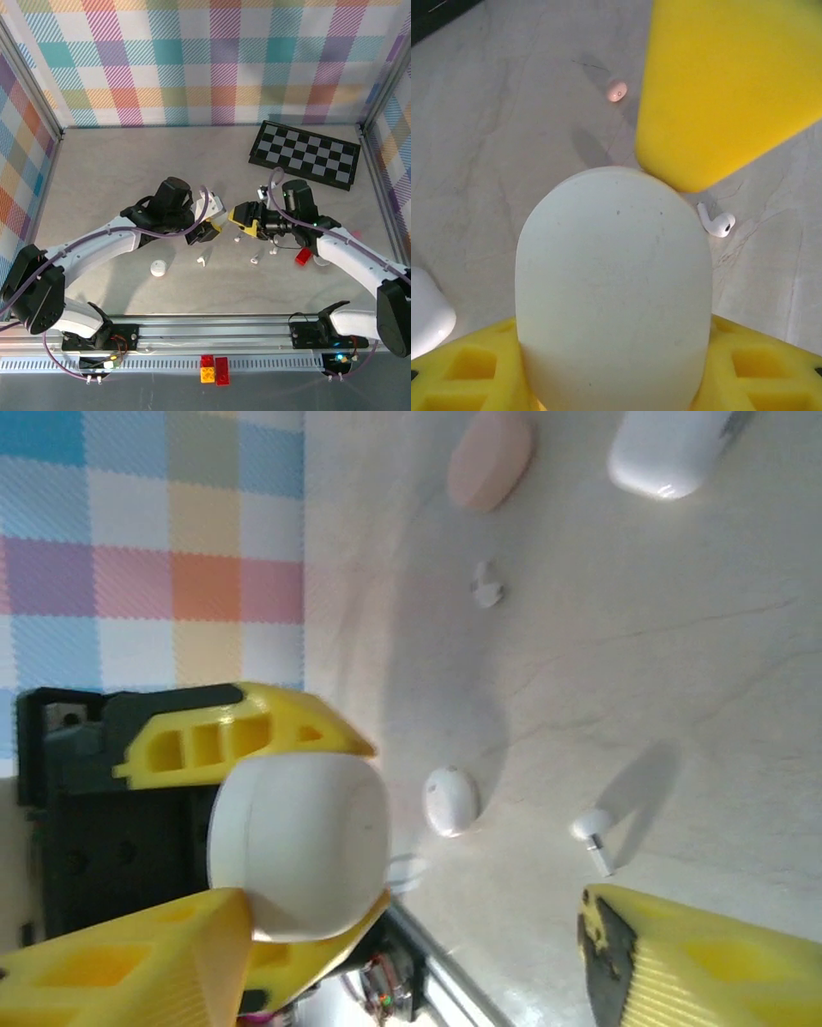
Question: Could you tell me how far apart the pink case located at (490, 458) and the point at (165, 465) really are, in centimetres?
Answer: 53.0 cm

Question: Any idea how far the point at (295, 765) is from the point at (731, 711), in centimetres?
Answer: 17.2 cm

Question: Who is nearer to the camera, the point at (658, 816) or the pink case located at (490, 458)?
Answer: The point at (658, 816)

Question: What's the z-distance of the point at (165, 465) from the camera, in centimetres?
Answer: 63.2 cm

Question: At what distance from the camera does the point at (724, 662) appear, in centimetres?
Answer: 19.5 cm

Question: the depth at the point at (810, 866), in centimetres?
Answer: 17.3 cm

Question: Depth estimate for the point at (731, 711), please. In centimetres, please.
Answer: 19.3 cm

Question: Verify: the point at (753, 707) has smaller depth from the camera than the point at (295, 765).
Answer: No

